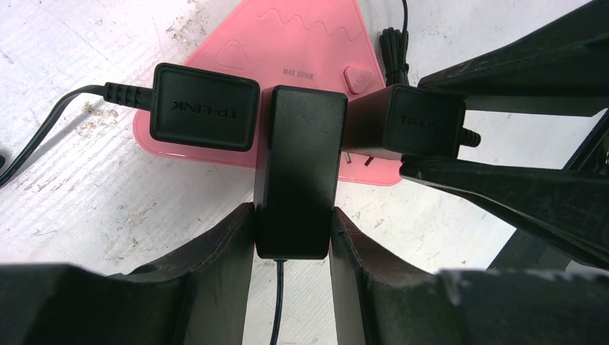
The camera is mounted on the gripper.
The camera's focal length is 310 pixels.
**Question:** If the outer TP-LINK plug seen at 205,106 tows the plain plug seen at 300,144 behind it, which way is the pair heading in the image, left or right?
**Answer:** left

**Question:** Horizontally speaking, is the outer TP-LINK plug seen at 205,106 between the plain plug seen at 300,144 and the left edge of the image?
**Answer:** yes

